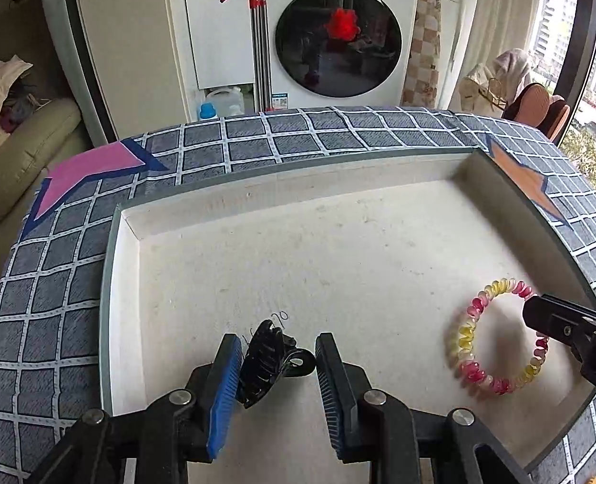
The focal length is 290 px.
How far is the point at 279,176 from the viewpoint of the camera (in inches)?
7.39

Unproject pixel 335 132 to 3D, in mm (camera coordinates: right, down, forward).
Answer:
(39, -111, 281)

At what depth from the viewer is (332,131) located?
0.282 m

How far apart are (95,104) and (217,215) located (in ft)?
2.885

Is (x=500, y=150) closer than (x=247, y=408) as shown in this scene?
No

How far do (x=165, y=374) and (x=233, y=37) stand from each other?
115.0 centimetres

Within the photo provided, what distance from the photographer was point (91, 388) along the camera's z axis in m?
0.119

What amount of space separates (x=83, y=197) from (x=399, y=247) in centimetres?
27.6

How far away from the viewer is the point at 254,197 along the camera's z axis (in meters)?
0.192

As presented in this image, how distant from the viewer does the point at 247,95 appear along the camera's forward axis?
1102 millimetres

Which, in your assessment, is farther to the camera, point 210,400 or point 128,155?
point 128,155

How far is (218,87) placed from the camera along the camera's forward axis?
1.057 metres

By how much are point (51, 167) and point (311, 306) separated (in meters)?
0.806

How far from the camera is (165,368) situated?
13.1 centimetres

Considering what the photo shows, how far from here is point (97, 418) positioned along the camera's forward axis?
0.054 meters

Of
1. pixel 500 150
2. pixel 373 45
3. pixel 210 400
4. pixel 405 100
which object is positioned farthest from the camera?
pixel 405 100

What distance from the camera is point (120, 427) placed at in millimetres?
58

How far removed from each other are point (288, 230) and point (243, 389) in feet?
0.357

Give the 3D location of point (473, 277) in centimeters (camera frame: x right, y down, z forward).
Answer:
(11.8, 2.1, 17.2)

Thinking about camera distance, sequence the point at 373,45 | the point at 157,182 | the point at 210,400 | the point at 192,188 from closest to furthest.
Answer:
the point at 210,400 < the point at 192,188 < the point at 157,182 < the point at 373,45

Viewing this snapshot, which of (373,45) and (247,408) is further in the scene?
(373,45)

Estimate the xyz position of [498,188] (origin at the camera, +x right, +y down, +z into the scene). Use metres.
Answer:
(0.172, -0.049, 0.207)

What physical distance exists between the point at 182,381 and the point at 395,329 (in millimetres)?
114
